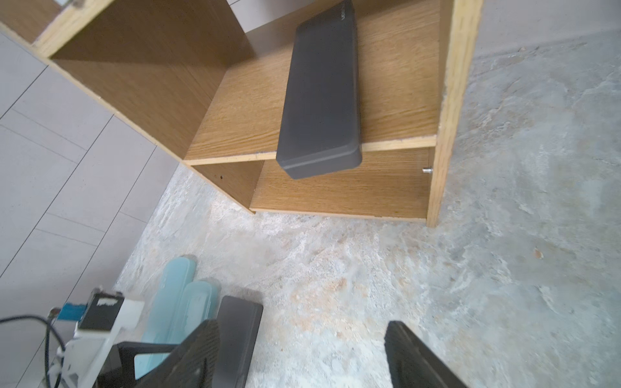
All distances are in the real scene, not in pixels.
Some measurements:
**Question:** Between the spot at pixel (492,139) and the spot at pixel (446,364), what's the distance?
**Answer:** 28 centimeters

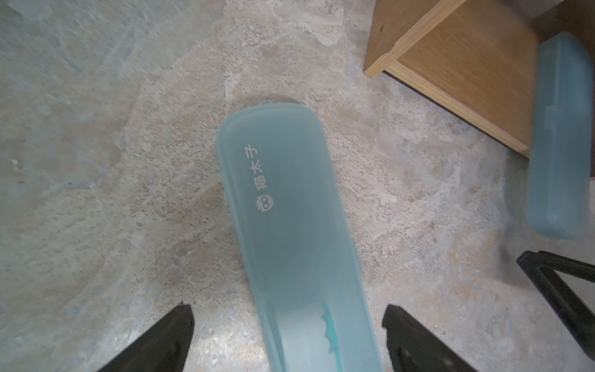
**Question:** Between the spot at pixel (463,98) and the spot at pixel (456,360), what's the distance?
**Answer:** 21 centimeters

